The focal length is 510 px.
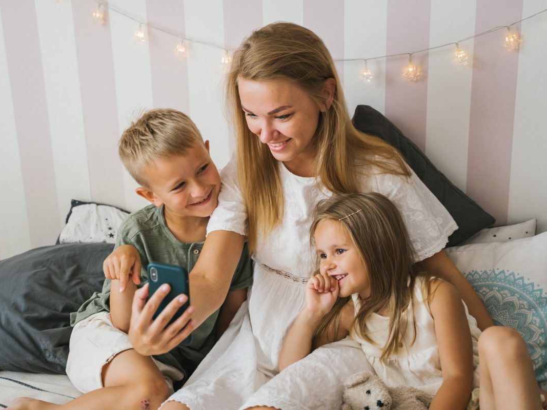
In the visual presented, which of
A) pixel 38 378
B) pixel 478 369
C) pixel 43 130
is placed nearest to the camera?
pixel 478 369

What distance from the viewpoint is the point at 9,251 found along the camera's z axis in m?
2.17

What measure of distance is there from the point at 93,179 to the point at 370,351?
51.2 inches

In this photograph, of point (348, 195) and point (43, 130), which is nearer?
point (348, 195)

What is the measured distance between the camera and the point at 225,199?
1.39 meters

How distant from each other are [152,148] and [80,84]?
81 cm

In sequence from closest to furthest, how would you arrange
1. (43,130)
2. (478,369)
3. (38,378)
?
(478,369), (38,378), (43,130)

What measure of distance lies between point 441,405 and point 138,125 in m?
1.02

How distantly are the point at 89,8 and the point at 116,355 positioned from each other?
1257 mm

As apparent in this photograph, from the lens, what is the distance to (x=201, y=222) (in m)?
1.48

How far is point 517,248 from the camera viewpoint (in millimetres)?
1451

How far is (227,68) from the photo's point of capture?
176 cm

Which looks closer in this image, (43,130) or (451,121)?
(451,121)

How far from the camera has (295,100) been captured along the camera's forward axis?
3.99 ft

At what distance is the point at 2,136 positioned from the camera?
205 cm

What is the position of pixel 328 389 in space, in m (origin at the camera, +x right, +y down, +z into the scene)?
(0.13, 0.42, 1.17)

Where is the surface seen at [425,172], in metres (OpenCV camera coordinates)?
(0.47, -0.10, 1.57)

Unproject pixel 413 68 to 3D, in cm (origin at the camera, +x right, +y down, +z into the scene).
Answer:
(43, -42, 159)

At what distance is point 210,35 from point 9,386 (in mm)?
1259

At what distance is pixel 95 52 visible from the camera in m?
1.89

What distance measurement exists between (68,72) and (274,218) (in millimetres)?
1101

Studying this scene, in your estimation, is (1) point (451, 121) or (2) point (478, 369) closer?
(2) point (478, 369)

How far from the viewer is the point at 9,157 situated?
6.76 ft
